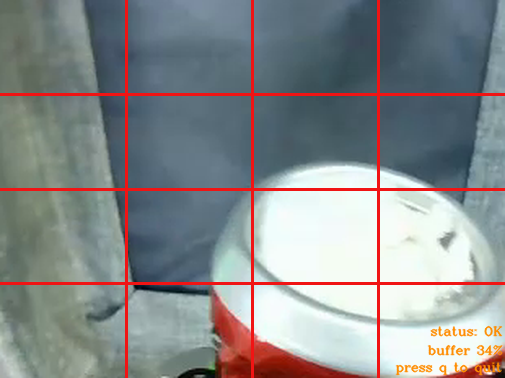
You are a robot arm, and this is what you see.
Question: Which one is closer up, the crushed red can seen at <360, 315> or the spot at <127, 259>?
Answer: crushed red can seen at <360, 315>

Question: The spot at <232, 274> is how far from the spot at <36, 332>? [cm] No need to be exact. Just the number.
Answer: 17

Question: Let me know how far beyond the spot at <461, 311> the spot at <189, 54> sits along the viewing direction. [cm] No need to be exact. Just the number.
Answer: 14

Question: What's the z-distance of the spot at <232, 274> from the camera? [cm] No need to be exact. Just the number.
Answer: 10

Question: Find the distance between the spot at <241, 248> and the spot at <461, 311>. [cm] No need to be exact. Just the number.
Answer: 4

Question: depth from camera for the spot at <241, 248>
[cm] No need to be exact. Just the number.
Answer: 10

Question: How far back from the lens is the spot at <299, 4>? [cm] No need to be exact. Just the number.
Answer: 22

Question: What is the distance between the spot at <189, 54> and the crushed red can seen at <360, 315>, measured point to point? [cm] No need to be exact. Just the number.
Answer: 16

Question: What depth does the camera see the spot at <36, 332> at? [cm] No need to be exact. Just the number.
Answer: 24

